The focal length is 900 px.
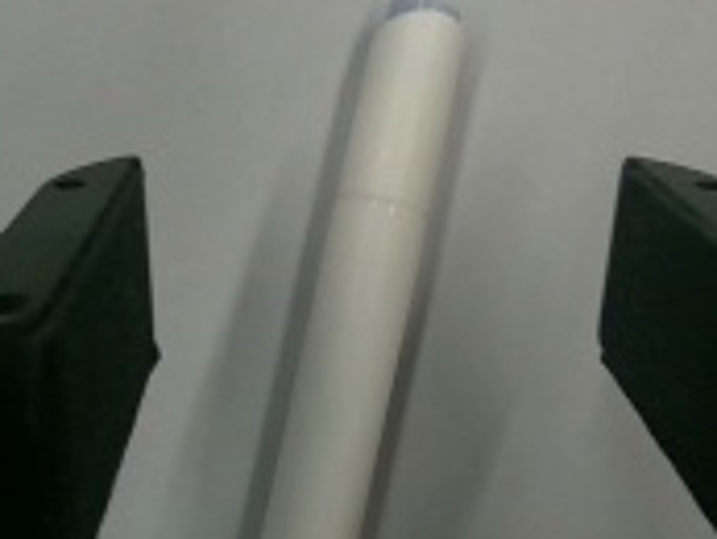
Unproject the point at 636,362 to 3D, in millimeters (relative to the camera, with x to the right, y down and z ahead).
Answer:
(30, 10, 98)

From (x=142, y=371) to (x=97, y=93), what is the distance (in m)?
0.05

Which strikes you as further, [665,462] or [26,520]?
[665,462]

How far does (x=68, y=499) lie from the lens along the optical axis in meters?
0.07

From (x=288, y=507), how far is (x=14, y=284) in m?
0.06

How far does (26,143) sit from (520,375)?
0.08 metres

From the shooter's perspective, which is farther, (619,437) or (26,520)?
(619,437)

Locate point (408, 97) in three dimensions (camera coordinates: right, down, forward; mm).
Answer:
(6, -22, 118)

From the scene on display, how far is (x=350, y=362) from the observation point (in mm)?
117

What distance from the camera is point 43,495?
0.07 metres

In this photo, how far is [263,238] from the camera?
0.419 ft

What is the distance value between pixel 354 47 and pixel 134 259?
5.2 cm

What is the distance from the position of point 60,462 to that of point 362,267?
2.11 inches

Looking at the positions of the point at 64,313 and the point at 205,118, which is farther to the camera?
the point at 205,118

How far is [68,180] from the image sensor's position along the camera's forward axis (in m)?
0.09

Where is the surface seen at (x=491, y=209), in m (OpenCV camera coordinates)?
(0.019, -0.009, 0.130)

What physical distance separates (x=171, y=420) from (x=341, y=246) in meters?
0.04

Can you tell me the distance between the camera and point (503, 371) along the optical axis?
0.422 feet

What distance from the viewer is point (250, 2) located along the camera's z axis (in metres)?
0.13

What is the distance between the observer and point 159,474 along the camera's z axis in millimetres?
124

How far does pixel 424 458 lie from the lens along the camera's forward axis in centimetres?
12.7
